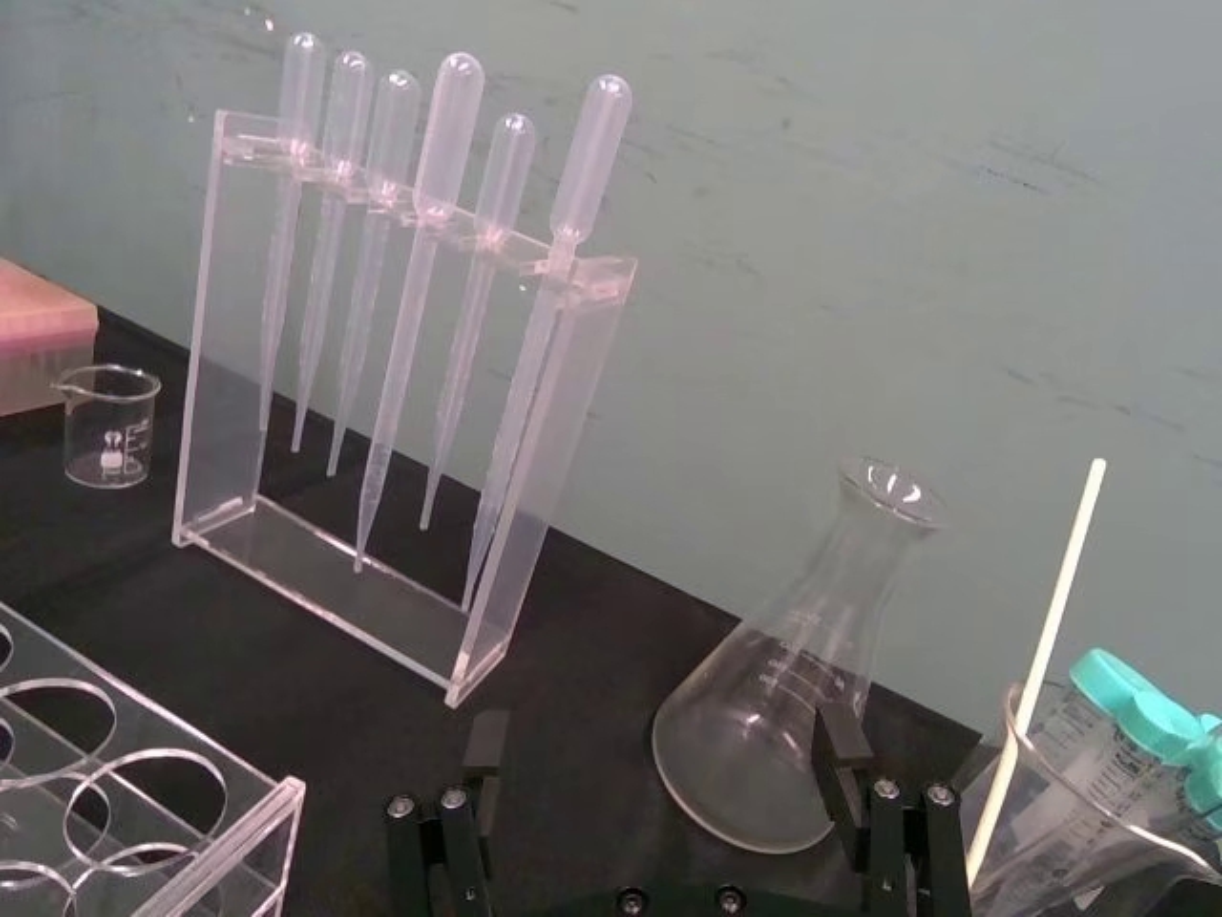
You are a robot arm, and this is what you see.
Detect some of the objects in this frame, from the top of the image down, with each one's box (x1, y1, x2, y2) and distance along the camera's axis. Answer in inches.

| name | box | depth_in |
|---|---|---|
| plastic transfer pipette | [260, 32, 325, 432] | 10.3 |
| plastic transfer pipette | [292, 50, 372, 453] | 10.3 |
| plastic transfer pipette | [353, 53, 483, 571] | 9.3 |
| plastic transfer pipette | [327, 71, 420, 476] | 9.7 |
| plastic transfer pipette | [462, 75, 632, 609] | 9.1 |
| clear acrylic pipette rack | [174, 111, 636, 707] | 13.9 |
| plastic transfer pipette | [420, 113, 535, 529] | 9.3 |
| small glass beaker | [53, 365, 160, 489] | 13.6 |
| glass erlenmeyer flask | [653, 458, 941, 854] | 11.3 |
| small glass beaker | [960, 684, 1222, 917] | 10.1 |
| large glass beaker | [957, 684, 1222, 917] | 10.0 |

